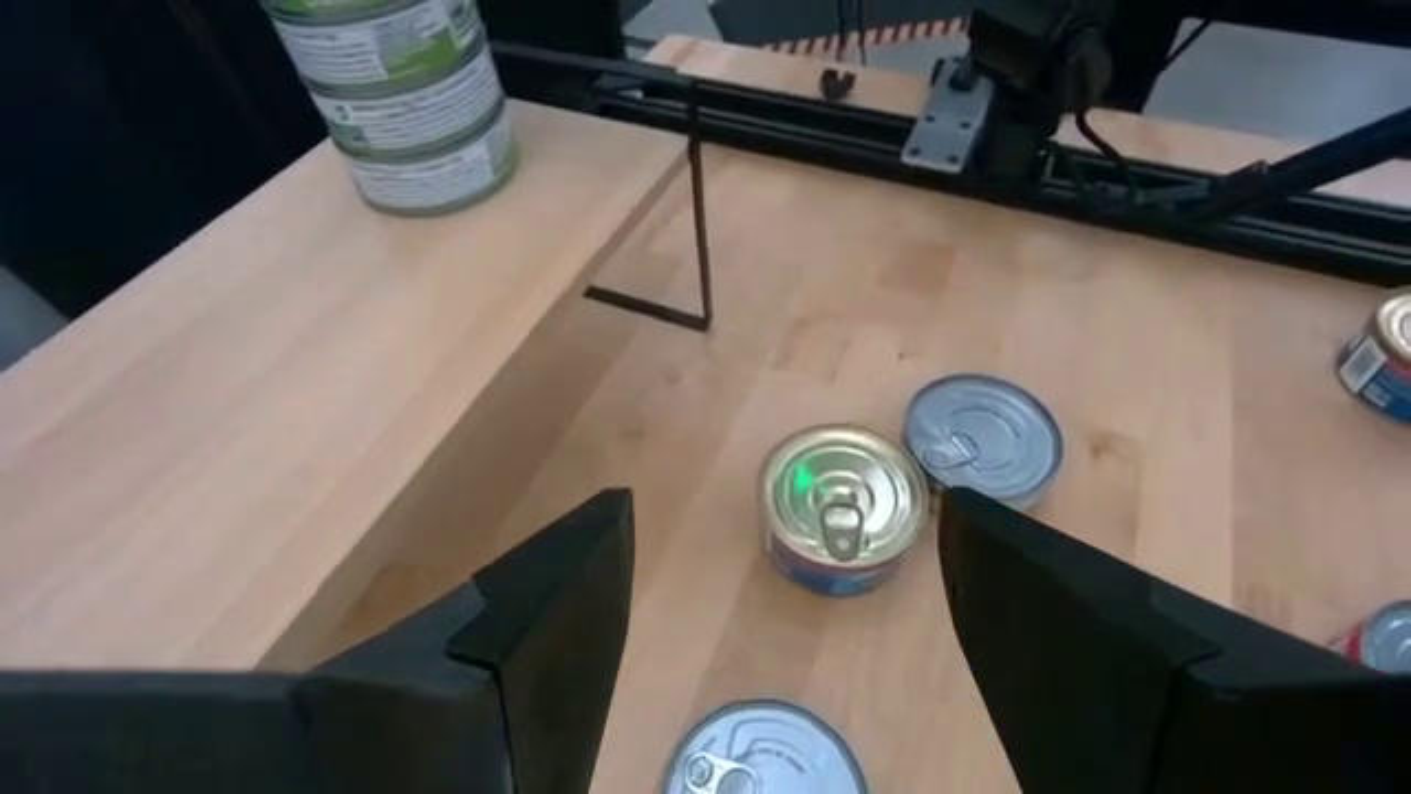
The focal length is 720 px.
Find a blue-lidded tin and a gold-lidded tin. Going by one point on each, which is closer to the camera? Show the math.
Blue-lidded tin: pixel (759, 759), depth ≈ 30.1 cm
Gold-lidded tin: pixel (841, 508), depth ≈ 36.5 cm
Comparison: 30.1 < 36.5
Answer: blue-lidded tin
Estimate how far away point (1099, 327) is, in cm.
49.3
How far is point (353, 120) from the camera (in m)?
0.315
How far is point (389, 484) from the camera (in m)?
0.254
